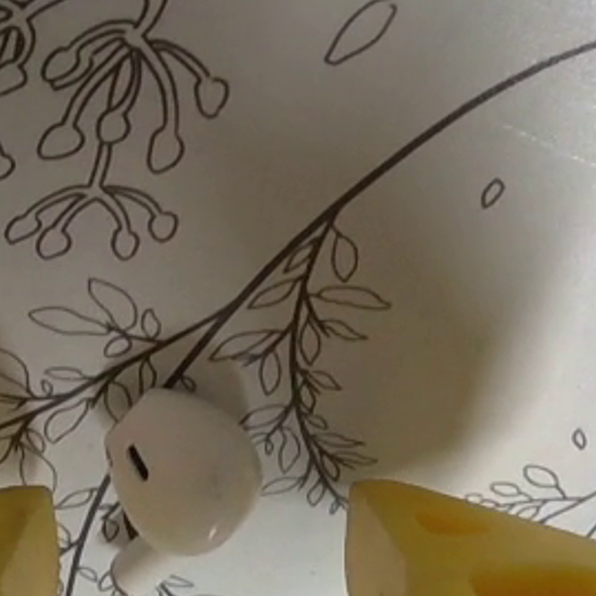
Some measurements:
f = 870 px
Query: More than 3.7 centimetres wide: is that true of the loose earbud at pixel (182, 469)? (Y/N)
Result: N
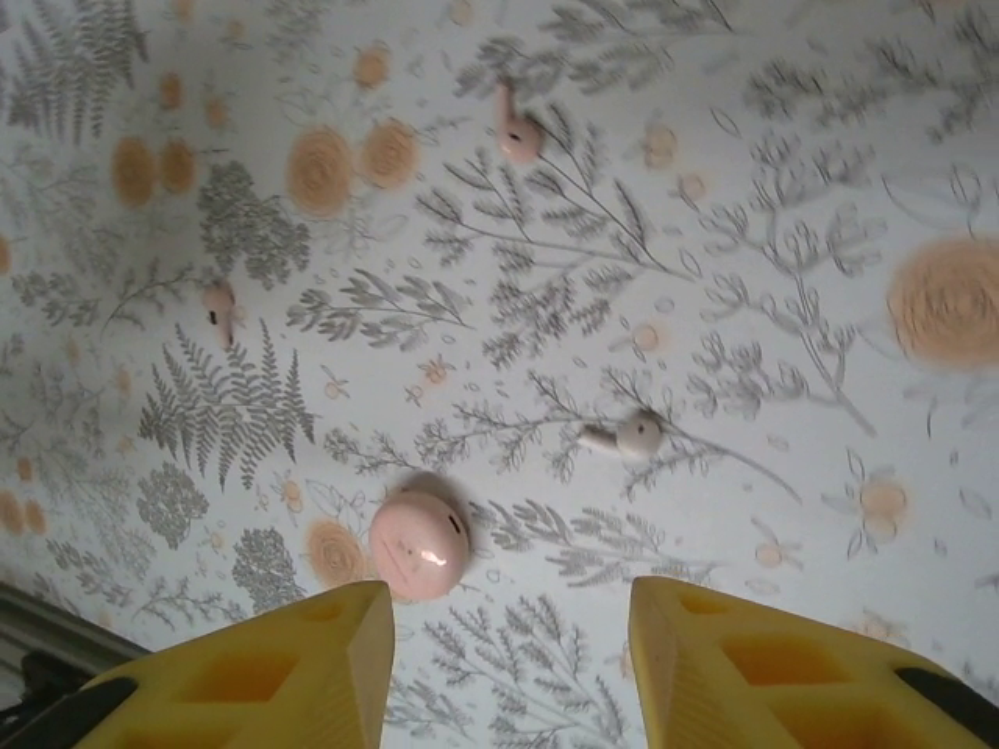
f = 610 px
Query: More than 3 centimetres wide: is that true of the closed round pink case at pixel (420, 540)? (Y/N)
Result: Y
